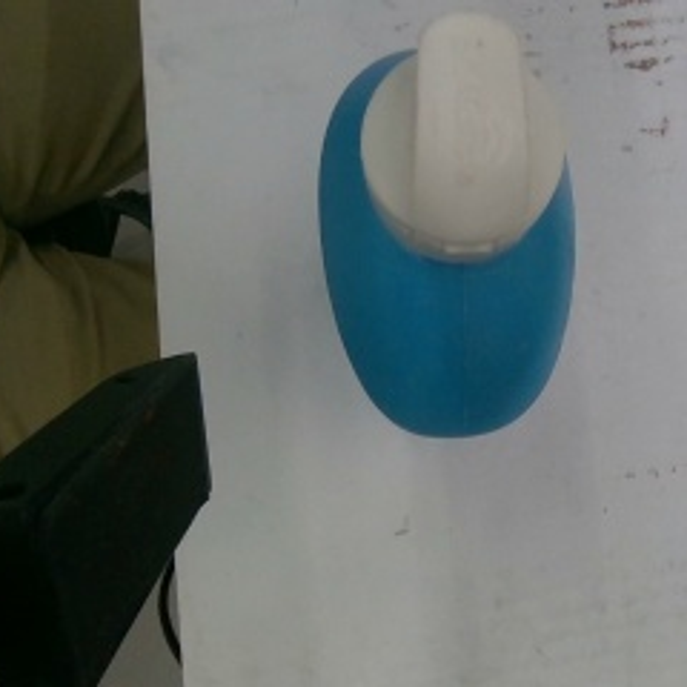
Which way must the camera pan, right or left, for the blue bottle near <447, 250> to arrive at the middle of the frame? right
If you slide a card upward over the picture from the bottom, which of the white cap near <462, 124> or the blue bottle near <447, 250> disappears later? the white cap
